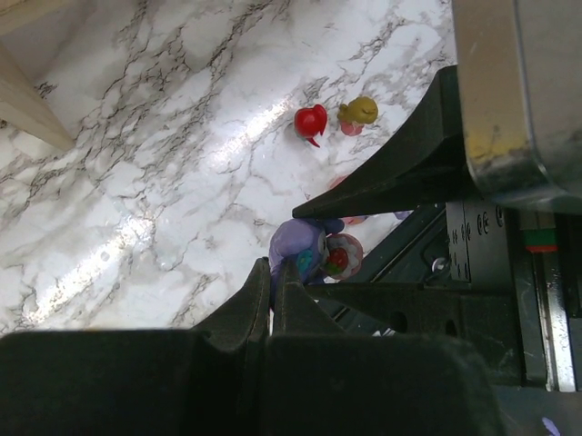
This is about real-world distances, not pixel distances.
So how far is pixel <454, 197> from pixel <243, 43>?
36.1 centimeters
how far between pixel <512, 267> and pixel <373, 228>
It's about 38.0 centimeters.
In this image, is pixel <512, 267> over 4 centimeters away from the camera?
Yes
From where this photo was taken, how far away is pixel <509, 313>?
Roughly 8.7 centimeters.
If I'm looking through this camera, how far away is pixel <454, 197>?
That's 15.8 centimeters.
Out of pixel <373, 228> and pixel <243, 301>, which one is the farther away?
Pixel <373, 228> is the more distant one.
